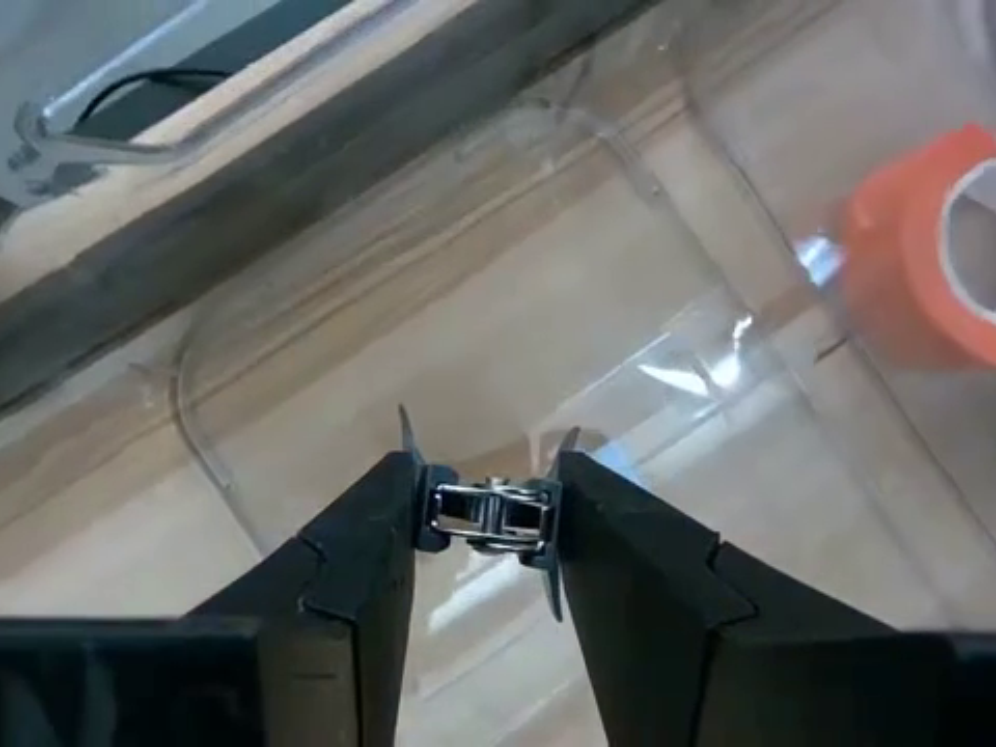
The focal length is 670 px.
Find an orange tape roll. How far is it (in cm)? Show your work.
Pixel: (928, 324)
Opposite edges: (961, 129), (961, 366)
Apparent size = 366 - 129 = 237 px
Real size ~ 5.8 cm
Distance = focal length * real size / apparent size = 670 * 5.8 / 237 = 16.4 cm
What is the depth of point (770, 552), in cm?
18.5
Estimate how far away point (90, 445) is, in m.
0.18
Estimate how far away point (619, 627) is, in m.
0.08
